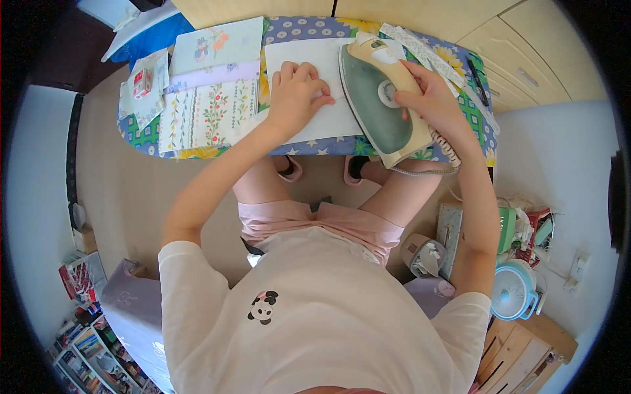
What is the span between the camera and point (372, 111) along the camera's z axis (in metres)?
0.275

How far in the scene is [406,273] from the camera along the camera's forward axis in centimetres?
84.8

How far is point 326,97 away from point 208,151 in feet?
0.731

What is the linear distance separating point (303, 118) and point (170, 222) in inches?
9.92

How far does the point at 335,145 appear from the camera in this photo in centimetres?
33.3

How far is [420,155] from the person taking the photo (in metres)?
0.337

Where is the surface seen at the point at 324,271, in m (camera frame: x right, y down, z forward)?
(0.014, 0.103, 0.287)

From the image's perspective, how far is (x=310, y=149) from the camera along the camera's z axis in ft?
1.093

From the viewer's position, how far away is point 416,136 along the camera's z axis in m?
0.230

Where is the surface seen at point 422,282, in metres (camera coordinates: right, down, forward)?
(0.497, 0.372, 0.786)

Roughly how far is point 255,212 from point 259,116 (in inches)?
8.95

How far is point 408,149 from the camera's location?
9.81 inches

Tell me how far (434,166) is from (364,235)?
0.773 ft

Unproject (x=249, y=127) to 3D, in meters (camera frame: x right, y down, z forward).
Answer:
(-0.110, -0.125, 0.313)

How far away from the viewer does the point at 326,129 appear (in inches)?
12.78

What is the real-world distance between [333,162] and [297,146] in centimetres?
57.9

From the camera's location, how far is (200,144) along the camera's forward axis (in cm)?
31.0

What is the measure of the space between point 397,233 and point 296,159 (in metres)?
0.502
